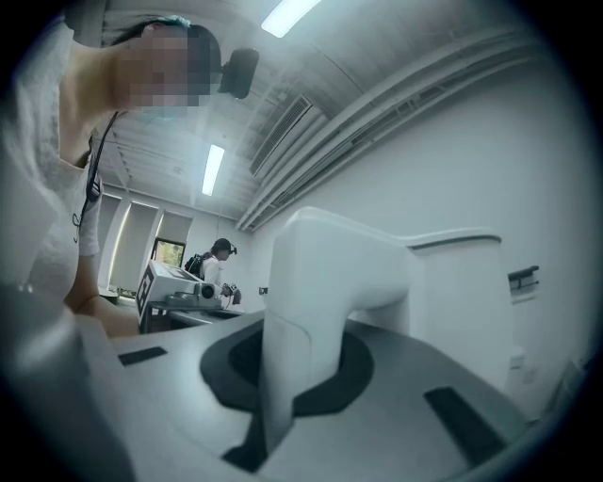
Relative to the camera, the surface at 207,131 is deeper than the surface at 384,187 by 0.19 m.
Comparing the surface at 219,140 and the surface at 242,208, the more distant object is the surface at 242,208.
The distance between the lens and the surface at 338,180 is 1.70 m.
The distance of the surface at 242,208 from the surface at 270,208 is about 0.78 m.
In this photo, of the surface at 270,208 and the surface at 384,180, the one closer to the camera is the surface at 384,180.
